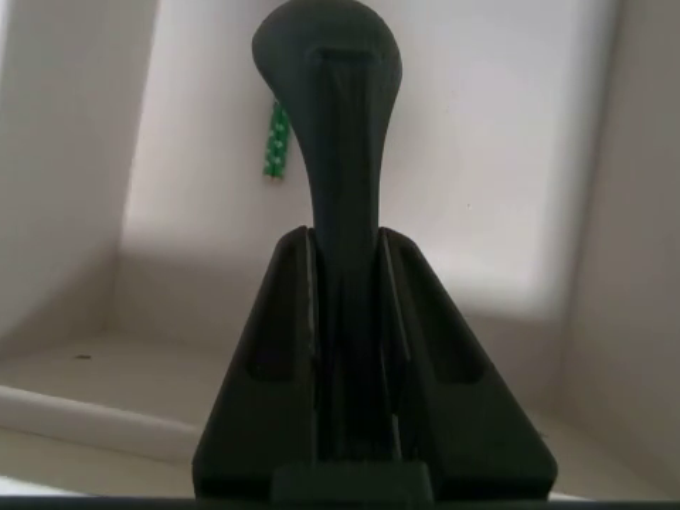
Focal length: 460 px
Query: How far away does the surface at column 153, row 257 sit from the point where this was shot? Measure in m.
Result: The camera is 0.336 m from the surface at column 153, row 257.
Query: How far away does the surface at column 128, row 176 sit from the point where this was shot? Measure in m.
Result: The camera is 0.331 m from the surface at column 128, row 176.
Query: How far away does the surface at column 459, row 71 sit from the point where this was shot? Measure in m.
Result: The camera is 0.342 m from the surface at column 459, row 71.
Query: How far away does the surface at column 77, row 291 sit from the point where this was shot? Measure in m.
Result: The camera is 0.285 m from the surface at column 77, row 291.
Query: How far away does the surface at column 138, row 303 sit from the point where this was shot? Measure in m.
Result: The camera is 0.335 m from the surface at column 138, row 303.
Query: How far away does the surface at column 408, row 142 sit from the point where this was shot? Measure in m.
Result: The camera is 0.344 m from the surface at column 408, row 142.
